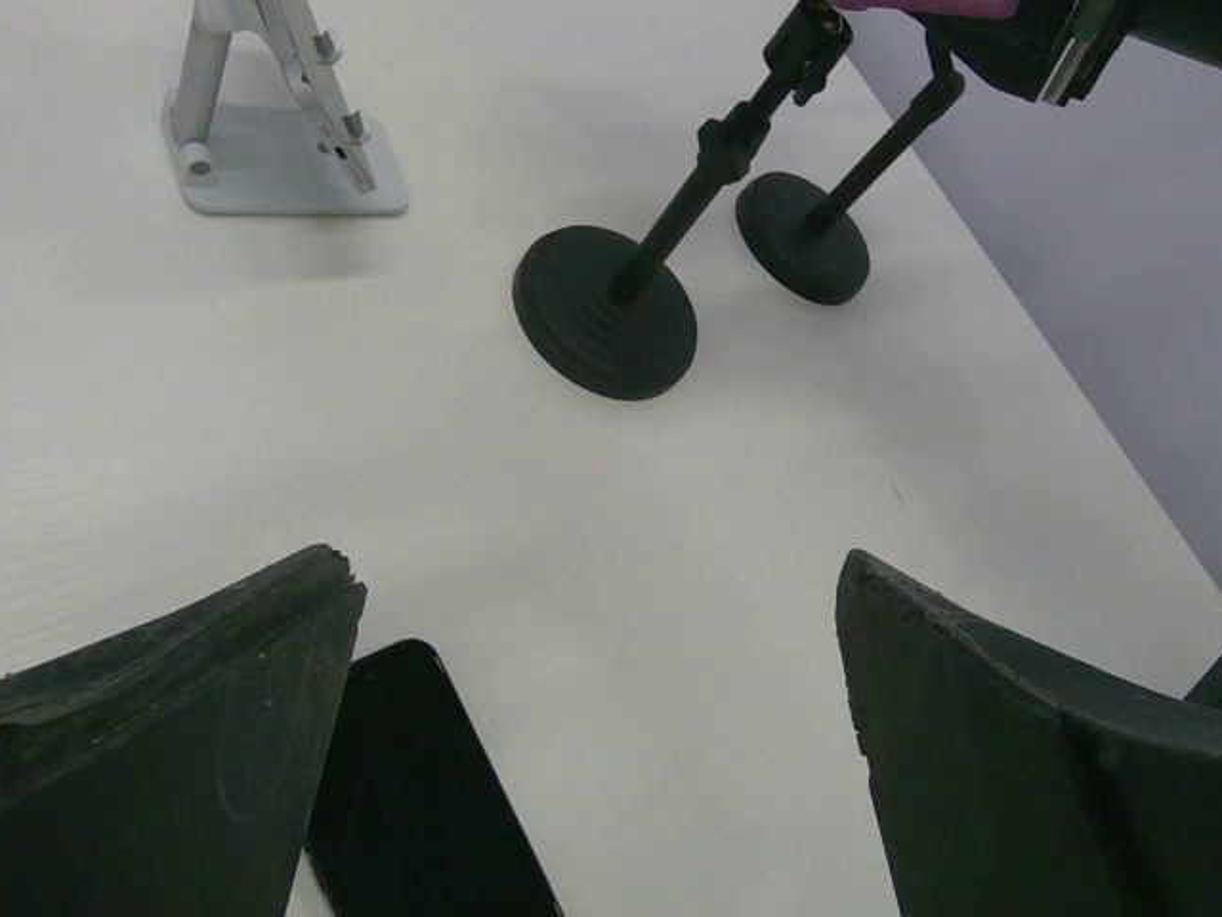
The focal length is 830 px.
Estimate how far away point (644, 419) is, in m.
0.454
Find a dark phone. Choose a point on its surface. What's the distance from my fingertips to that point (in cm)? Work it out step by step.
Where the fingertips would meet: at (591, 560), depth ~ 14.9 cm
Dark phone: at (419, 849), depth ~ 29.6 cm
Ahead = object depth - fingertip depth = 29.6 - 14.9 = 14.7 cm
Right of the fingertips ~ -6.7 cm
Down from the fingertips ~ 12.0 cm
Total distance = sqrt(ahead**2 + right**2 + down**2) = sqrt(14.7**2 + (-6.7)**2 + 12.0**2) = 20.1 cm
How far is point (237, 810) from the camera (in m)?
0.104
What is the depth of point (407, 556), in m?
0.353
